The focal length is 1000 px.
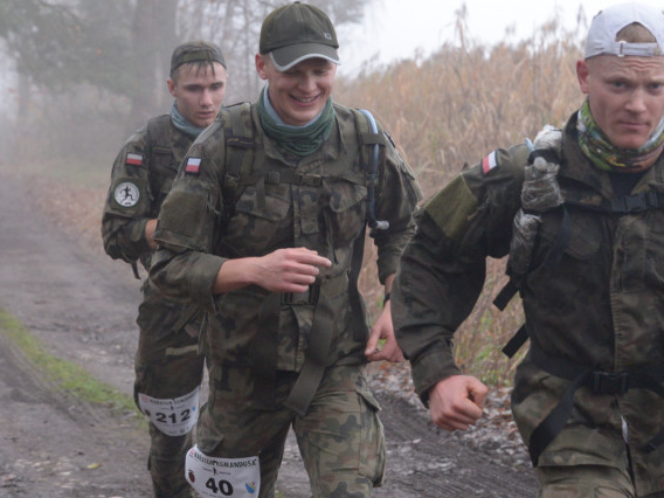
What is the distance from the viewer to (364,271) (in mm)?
10582

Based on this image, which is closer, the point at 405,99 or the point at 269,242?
the point at 269,242

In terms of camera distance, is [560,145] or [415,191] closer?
[560,145]

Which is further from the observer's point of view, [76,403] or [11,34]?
[11,34]

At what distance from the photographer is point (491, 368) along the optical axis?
8.26m

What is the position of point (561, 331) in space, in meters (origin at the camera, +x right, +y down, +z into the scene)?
(0.65, 0.23, 2.87)

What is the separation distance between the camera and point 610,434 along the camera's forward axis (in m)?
2.81

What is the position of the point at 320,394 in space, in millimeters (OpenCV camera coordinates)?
(-40, 525, 3639)

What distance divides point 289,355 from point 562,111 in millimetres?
6618

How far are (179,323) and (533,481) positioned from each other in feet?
9.27

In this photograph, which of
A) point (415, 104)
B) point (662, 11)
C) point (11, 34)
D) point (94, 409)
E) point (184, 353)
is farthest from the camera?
point (11, 34)

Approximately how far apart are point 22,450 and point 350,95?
818 cm

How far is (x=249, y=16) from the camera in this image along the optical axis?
734 inches

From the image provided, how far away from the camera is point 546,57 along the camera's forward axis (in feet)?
35.4

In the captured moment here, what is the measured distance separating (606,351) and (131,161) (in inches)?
114

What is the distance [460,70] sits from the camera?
1162 cm

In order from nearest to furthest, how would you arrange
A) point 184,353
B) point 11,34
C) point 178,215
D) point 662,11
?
point 662,11 < point 178,215 < point 184,353 < point 11,34

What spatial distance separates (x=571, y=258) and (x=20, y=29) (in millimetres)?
17905

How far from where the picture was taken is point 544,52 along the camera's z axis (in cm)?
1089

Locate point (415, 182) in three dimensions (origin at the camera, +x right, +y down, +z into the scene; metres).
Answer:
(0.34, -0.27, 4.07)

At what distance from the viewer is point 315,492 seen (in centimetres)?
345

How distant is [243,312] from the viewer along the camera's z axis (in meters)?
3.65

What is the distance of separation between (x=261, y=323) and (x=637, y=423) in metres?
1.38
